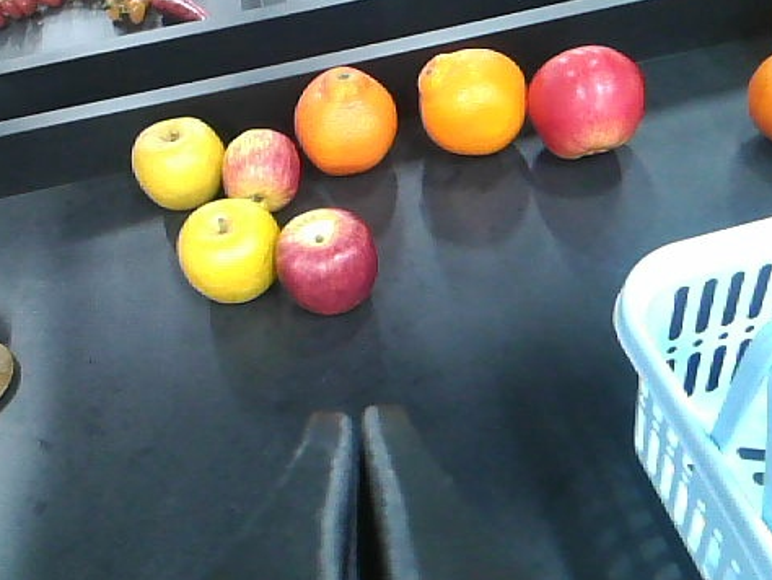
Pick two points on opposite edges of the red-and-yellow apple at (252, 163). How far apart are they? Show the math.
Actual span ≈ 6.5 cm
Edge pixels: (225, 154), (298, 179)
Span in pixels = √((298 - 225)² + (179 - 154)²) = 77 px
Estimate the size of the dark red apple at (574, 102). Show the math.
Actual span ≈ 9.4 cm
Edge pixels: (528, 113), (644, 87)
Span in pixels = √((644 - 528)² + (113 - 87)²) = 119 px
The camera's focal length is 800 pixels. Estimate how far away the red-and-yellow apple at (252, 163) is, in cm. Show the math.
Depth = focal length · actual span / span in pixels = 800 · 6.5 / 77 = 67.5 cm
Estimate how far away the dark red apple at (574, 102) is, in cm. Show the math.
Depth = focal length · actual span / span in pixels = 800 · 9.4 / 119 = 63.2 cm
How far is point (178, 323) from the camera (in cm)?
64.3
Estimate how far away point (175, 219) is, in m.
0.728
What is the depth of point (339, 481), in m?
0.093
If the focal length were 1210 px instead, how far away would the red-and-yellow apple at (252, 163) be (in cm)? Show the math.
Depth = focal length · actual span / span in pixels = 1210 · 6.5 / 77 = 102.1 cm
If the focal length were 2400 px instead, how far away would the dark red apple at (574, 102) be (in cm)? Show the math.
Depth = focal length · actual span / span in pixels = 2400 · 9.4 / 119 = 189.6 cm
